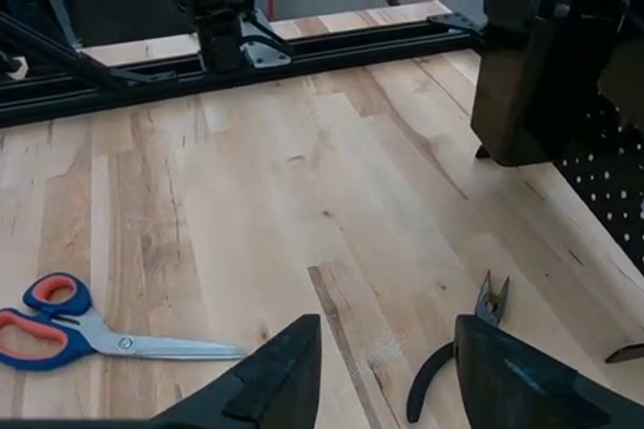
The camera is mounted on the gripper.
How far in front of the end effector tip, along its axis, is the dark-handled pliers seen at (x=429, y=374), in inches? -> about 6.8 inches
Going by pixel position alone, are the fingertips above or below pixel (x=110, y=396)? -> above
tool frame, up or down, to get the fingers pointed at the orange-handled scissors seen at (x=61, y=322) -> down
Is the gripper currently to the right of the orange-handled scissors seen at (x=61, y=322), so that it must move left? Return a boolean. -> true
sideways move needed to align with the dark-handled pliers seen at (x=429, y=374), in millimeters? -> right by 49 millimeters
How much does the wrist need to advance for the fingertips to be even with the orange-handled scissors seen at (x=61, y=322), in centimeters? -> about 20.6 centimeters
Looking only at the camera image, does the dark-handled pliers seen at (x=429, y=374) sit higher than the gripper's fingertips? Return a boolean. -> false
